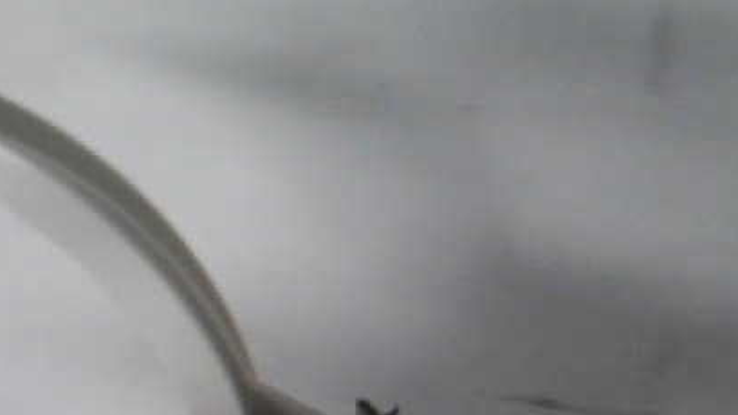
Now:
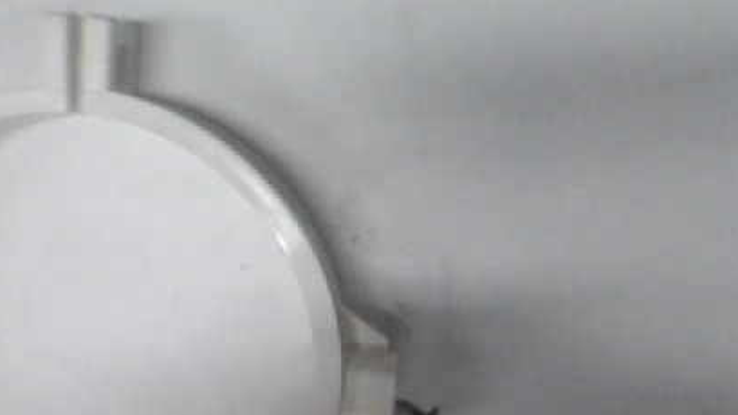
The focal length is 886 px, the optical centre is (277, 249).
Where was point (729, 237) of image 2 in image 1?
[317, 204]
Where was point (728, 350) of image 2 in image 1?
[302, 301]
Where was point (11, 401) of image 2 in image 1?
out of view
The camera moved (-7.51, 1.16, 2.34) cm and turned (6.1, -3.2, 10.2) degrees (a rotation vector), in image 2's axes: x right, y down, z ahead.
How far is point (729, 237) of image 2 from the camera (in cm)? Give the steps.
Same point in image 1: (317, 204)
Lens distortion: small
Corrected for the turn = (317, 204) rotated by (-6.1, 3.2, -10.2) degrees = (366, 287)
Shift in x = 366 - 729 = -363 px
Pixels from centre = 366 - 277 = 89 px
Depth = (focal length * move right - pixels from centre * move ahead) / shift = (886 * (-7.51) - 89 * 2.34) / (-363) = (-6653.86 - 208.26) / (-363) = -6862.12 / (-363) = 18.9 cm
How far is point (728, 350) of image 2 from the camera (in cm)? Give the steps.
Same point in image 1: (302, 301)
Lens distortion: small
Corrected for the turn = (302, 301) rotated by (-6.1, 3.2, -10.2) degrees = (369, 387)
Shift in x = 369 - 728 = -359 px
Pixels from centre = 369 - 277 = 92 px
Depth = (focal length * move right - pixels from centre * move ahead) / shift = (886 * (-7.51) - 92 * 2.34) / (-359) = (-6653.86 - 215.28) / (-359) = -6869.14 / (-359) = 19.1 cm
